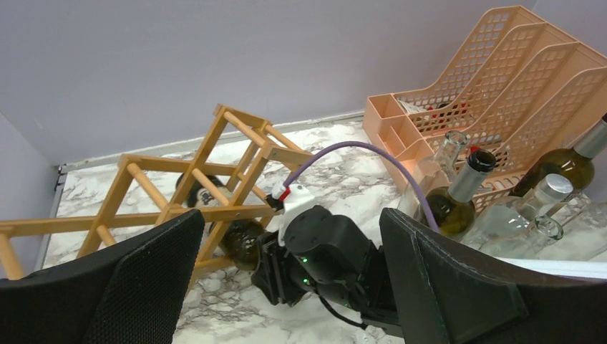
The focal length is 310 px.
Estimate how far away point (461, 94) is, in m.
0.702
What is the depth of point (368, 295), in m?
0.305
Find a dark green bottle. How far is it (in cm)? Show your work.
Pixel: (565, 161)
Endpoints: (554, 149), (581, 191)
Span in the image = √((581 − 554)² + (191 − 149)²) = 50 px
True span ≈ 7.3 cm
Distance = focal length × true span / span in the image = 310 × 7.3 / 50 = 45.3 cm
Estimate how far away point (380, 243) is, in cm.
59.6
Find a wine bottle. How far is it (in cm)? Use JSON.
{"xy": [504, 218], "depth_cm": 46.5}
